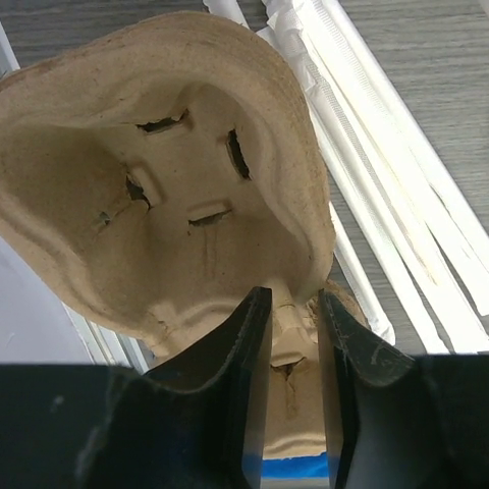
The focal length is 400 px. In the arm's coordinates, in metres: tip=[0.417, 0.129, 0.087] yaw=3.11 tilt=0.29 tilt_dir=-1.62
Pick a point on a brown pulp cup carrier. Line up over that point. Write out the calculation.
Brown pulp cup carrier: at (151, 170)
Going straight down, the gripper lands at: (293, 294)
Error right in the picture ≈ -0.057 m
Error up in the picture ≈ 0.034 m
Picture right, in the arm's axes = (cos(yaw), sin(yaw)) = (cos(3.11), sin(3.11)) = (-1.000, 0.032)
Picture up, in the arm's axes = (-sin(yaw), cos(yaw)) = (-0.032, -1.000)
Move = error right × picture right + error up × picture up = -0.057 × (-1.000, 0.032) + 0.034 × (-0.032, -1.000) = (0.056, -0.036) m
Target = tip + move = (0.417, 0.129) + (0.056, -0.036) = (0.473, 0.093) m
Distance to move = √(0.056² + (-0.036)²) = 0.067 m
Already lined up (within 0.02 m)? 0.067 ≥ 0.02, so no
